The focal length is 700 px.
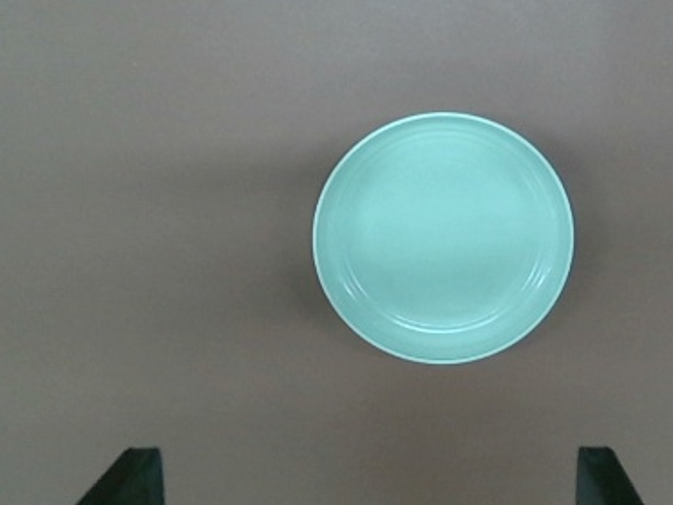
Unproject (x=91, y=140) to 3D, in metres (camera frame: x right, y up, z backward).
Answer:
(-0.189, 0.088, -0.563)

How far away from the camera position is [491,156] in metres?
0.522

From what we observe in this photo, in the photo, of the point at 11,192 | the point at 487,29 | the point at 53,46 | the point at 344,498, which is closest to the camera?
the point at 487,29

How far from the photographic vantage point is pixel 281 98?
1.763ft

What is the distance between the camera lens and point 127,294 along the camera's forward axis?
0.595 m

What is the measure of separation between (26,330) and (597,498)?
57.0 centimetres

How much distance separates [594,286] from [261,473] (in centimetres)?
32.4

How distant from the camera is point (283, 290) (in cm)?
58.0

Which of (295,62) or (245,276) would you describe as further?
(245,276)

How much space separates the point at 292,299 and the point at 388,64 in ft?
0.667

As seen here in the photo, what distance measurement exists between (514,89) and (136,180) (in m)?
0.303

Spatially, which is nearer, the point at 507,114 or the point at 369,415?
the point at 507,114

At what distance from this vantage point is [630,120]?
1.680 feet

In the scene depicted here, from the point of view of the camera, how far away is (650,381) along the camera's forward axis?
568 mm

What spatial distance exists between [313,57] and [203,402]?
0.990 ft

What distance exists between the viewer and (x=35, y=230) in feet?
1.931

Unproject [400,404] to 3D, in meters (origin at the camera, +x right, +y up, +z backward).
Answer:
(0.055, -0.127, -0.597)

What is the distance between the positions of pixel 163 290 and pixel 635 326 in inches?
15.21

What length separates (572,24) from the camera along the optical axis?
498 mm

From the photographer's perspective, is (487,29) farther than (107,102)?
No

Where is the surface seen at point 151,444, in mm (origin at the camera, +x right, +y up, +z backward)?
(-156, -162, -631)

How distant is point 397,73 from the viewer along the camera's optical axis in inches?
20.56

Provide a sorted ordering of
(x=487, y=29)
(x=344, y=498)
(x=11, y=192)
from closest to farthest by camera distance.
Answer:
1. (x=487, y=29)
2. (x=11, y=192)
3. (x=344, y=498)
